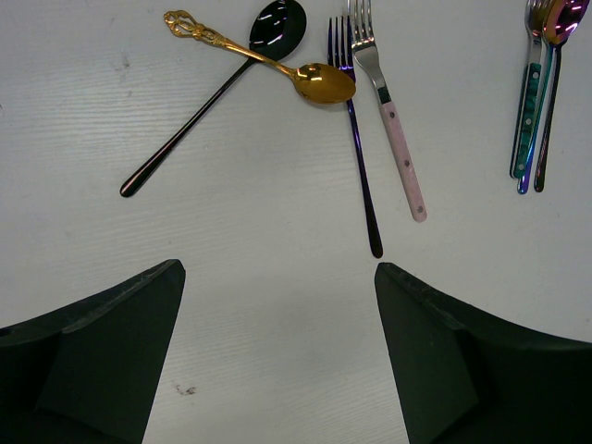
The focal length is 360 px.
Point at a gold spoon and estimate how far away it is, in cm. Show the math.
Position in the image: (321, 83)
Edges: (168, 26), (352, 95)
Apparent size = √((352 − 168)² + (95 − 26)²) = 197 px
True size ≈ 15.8 cm
Distance from the camera = focal length × true size / apparent size = 360 × 15.8 / 197 = 28.9 cm
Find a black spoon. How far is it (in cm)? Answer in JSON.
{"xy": [278, 28], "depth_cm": 28.6}
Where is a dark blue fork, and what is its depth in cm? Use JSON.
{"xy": [339, 53], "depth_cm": 31.4}
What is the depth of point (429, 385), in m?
0.09
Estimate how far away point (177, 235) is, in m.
0.30
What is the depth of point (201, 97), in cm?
29.4
